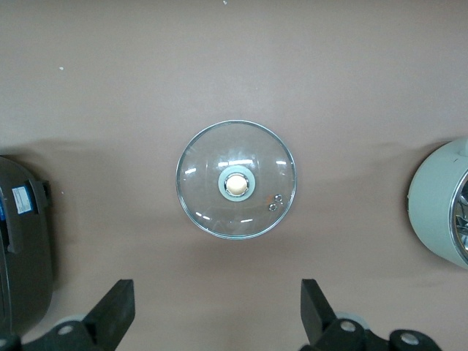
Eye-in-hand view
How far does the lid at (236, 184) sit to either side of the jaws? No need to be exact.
0.01 meters right.

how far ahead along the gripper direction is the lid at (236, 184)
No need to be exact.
It's 0.35 meters.

